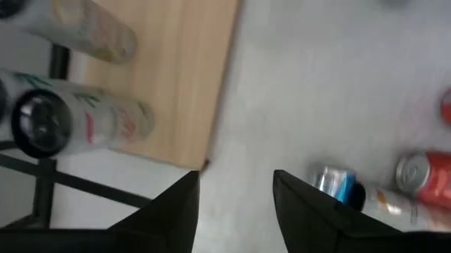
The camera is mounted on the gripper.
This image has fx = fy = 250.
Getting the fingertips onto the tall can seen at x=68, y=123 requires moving 0.116 metres to the left, 0.005 metres up and 0.074 metres forward.
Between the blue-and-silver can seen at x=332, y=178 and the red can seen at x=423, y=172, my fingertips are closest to the blue-and-silver can.
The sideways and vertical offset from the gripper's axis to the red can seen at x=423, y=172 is 0.243 metres to the right and 0.083 metres down.
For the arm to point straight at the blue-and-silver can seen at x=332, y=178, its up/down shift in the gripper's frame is 0.098 metres down.
